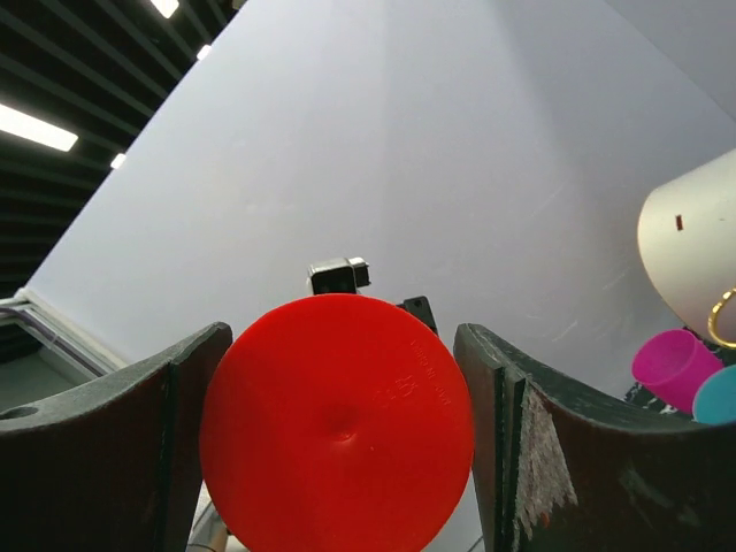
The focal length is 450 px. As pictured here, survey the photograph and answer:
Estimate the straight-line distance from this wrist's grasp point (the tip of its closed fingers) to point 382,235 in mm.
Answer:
645

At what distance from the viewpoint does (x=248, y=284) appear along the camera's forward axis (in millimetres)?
783

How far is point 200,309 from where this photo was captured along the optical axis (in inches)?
30.88

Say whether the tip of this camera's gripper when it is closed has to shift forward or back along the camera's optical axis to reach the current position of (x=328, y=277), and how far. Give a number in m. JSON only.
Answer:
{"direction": "forward", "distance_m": 0.275}

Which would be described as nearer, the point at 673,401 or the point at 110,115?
the point at 673,401

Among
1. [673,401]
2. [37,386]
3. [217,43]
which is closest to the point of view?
[673,401]

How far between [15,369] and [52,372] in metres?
0.220

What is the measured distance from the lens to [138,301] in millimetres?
779

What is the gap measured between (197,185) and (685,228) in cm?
71.9

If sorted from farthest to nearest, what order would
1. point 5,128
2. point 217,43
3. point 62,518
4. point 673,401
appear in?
1. point 5,128
2. point 217,43
3. point 673,401
4. point 62,518

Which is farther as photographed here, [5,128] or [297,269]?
[5,128]

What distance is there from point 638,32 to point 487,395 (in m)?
0.903

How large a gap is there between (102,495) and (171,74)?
11.315ft

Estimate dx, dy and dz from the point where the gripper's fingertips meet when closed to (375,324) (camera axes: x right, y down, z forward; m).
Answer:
(0.010, -0.004, -0.022)

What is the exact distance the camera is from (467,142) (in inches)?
30.55

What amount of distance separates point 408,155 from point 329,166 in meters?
0.137

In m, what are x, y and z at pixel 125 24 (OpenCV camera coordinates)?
(-1.299, -1.365, 2.390)

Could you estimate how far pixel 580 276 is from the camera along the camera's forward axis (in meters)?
0.801

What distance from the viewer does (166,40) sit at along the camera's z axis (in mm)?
2755

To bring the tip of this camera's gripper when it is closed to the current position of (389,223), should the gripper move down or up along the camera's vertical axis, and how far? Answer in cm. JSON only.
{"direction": "up", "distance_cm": 11.5}

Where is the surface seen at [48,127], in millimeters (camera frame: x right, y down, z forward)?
(-1619, -775, 2262)

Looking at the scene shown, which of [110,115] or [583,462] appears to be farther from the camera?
[110,115]

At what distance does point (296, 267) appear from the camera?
784 mm

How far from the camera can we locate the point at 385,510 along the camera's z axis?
0.375ft

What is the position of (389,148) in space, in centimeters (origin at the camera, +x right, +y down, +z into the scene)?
(3.5, -22.4, 77.3)

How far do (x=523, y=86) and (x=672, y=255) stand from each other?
386 millimetres

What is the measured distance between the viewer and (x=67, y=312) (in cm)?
77.5
